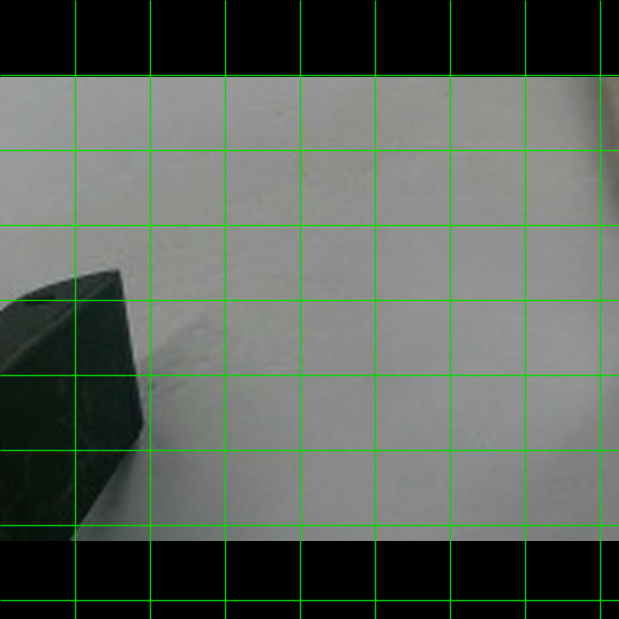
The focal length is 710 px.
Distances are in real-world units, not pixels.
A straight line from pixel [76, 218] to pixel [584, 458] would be 3.5 inches long.
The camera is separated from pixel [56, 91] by 5.2 inches.
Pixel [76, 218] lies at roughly 4.7 inches from the camera.
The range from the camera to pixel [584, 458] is 3.7 inches.
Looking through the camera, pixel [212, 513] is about 3.8 inches away.
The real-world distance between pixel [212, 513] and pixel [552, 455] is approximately 1.9 inches.
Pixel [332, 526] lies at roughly 3.7 inches from the camera.
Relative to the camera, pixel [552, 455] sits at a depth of 3.7 inches.
